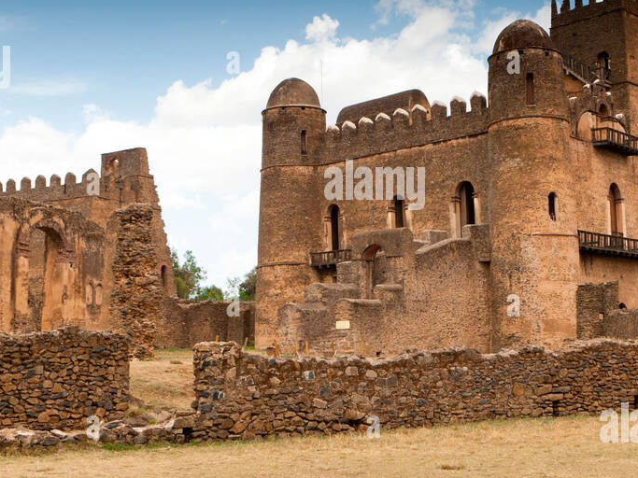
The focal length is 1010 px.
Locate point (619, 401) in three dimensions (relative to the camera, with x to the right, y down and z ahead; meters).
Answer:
(4.49, 2.44, 14.91)

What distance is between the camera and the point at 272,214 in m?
42.5

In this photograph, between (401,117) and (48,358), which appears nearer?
(48,358)

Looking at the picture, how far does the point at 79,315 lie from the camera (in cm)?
2265

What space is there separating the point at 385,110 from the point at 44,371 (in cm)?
3456

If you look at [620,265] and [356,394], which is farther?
[620,265]

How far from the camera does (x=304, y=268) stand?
4192 cm

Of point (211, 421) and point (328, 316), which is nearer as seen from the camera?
point (211, 421)

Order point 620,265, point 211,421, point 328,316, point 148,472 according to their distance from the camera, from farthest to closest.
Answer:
point 620,265, point 328,316, point 211,421, point 148,472

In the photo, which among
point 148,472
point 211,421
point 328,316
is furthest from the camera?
point 328,316

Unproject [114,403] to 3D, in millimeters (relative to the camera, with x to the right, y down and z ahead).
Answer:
(-2649, 2139, 13321)

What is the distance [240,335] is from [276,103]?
33.7 feet

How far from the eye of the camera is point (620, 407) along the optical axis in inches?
584

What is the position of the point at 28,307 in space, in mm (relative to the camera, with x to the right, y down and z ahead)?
(-6071, 1436, 21570)

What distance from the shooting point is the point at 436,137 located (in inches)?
1568

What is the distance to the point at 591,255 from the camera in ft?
116

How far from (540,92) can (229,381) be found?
23.4 metres

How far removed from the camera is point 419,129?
40638 mm

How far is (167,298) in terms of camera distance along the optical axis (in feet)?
119

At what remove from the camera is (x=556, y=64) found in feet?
109

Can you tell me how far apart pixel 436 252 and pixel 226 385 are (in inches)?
838

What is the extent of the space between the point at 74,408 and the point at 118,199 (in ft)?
117

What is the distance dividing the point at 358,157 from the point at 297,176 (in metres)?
2.71
